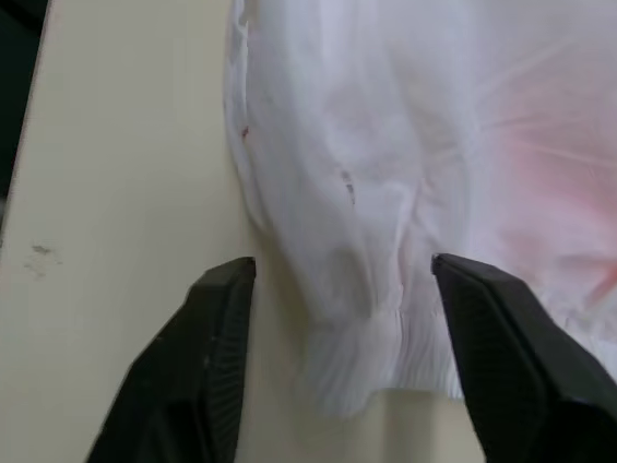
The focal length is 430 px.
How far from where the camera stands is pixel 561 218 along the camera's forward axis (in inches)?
4.17

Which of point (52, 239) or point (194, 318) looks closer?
point (194, 318)

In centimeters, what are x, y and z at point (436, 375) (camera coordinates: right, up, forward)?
(3.0, -3.4, 10.2)

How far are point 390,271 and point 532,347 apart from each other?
39 mm

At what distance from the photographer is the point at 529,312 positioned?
69mm

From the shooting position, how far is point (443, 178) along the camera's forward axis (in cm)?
10.1

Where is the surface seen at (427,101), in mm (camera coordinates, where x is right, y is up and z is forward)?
(27, 30, 98)

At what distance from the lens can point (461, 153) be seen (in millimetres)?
100

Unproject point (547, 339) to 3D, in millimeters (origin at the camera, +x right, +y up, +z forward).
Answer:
(36, -16, 64)

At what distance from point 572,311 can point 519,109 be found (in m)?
0.052

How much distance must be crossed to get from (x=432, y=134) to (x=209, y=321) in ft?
0.216

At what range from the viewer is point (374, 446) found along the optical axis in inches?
4.20

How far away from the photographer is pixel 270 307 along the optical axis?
10.7 cm

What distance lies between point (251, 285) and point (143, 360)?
0.026 meters

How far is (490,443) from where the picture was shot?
0.239ft

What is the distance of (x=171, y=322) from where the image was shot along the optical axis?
0.226 ft

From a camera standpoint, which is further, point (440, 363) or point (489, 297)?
point (440, 363)

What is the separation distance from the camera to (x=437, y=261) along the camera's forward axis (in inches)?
3.49

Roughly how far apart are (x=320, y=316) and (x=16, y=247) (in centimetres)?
7.9

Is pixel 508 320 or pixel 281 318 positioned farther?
pixel 281 318

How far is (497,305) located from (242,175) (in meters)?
0.069
